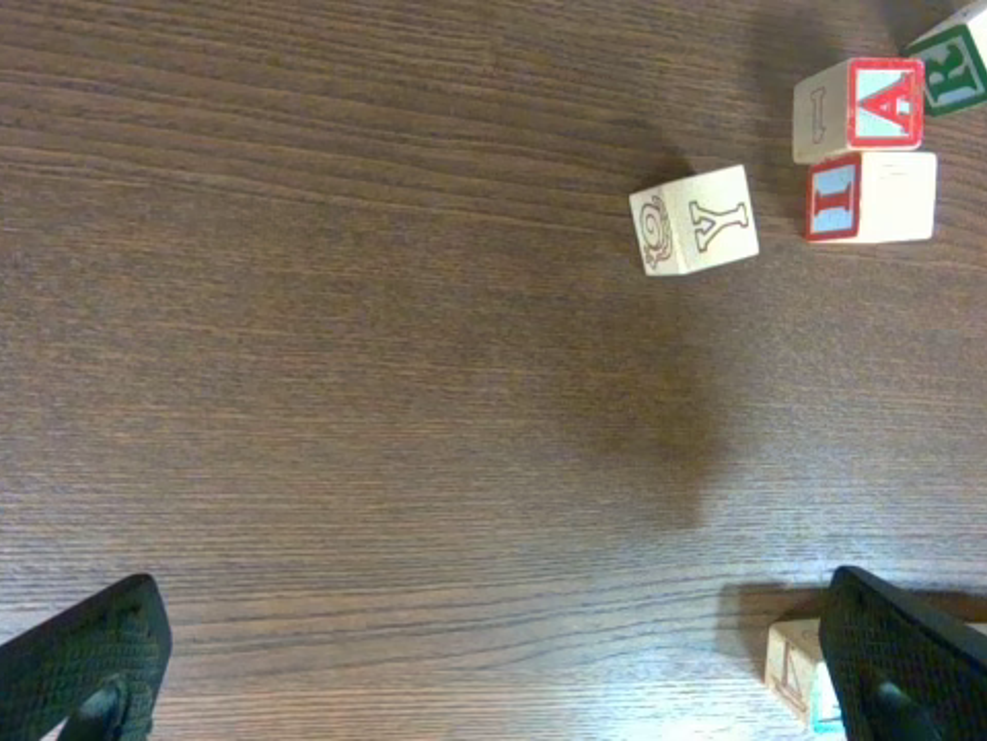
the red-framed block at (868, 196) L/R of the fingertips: Right
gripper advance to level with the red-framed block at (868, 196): 16.4cm
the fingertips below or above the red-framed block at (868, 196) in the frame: Below
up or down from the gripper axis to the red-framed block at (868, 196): Up
